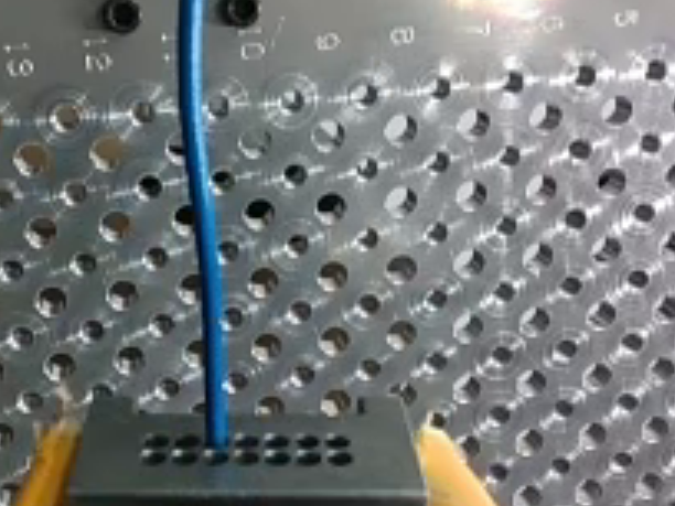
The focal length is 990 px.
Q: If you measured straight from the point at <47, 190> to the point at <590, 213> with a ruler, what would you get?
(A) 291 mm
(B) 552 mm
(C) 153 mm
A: C
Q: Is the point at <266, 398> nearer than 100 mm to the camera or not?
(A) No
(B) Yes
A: A
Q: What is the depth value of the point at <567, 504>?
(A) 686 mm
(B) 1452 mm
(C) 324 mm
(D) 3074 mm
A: C
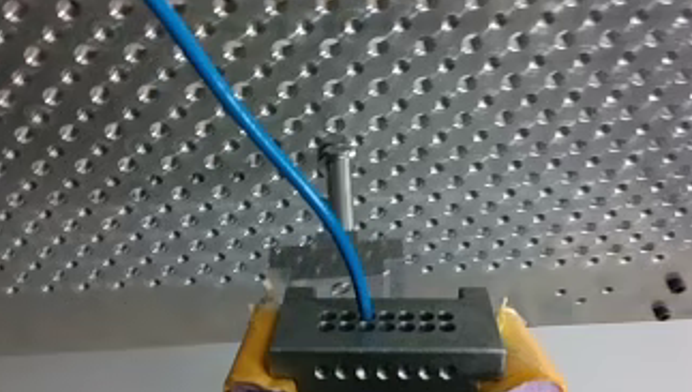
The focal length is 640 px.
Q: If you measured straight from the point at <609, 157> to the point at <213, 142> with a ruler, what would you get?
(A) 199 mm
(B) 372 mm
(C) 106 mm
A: A
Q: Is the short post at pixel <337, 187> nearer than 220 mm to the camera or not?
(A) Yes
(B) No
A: B
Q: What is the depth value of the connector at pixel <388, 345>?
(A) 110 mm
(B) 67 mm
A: A
